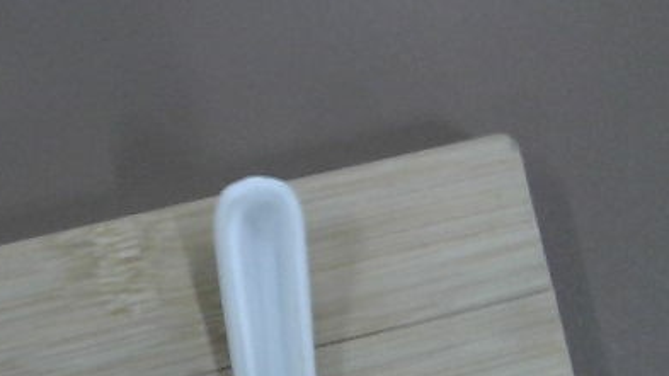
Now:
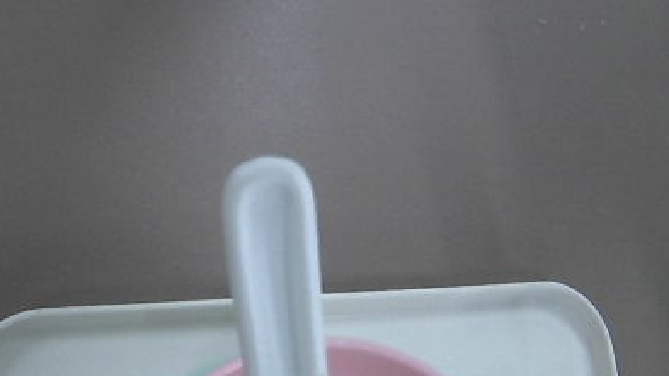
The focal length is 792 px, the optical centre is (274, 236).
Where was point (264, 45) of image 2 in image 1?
out of view
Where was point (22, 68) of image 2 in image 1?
out of view
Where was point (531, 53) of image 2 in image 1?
out of view
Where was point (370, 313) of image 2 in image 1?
out of view
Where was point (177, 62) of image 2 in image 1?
out of view
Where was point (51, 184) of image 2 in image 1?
out of view
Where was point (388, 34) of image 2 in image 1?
out of view
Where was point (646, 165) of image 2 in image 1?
out of view
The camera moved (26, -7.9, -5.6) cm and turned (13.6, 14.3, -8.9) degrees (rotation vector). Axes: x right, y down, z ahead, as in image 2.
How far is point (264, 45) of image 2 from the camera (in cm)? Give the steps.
In image 1: out of view, so can't triangulate
Depth: about 38.4 cm
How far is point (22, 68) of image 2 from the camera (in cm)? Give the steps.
In image 1: out of view, so can't triangulate
Depth: about 34.1 cm
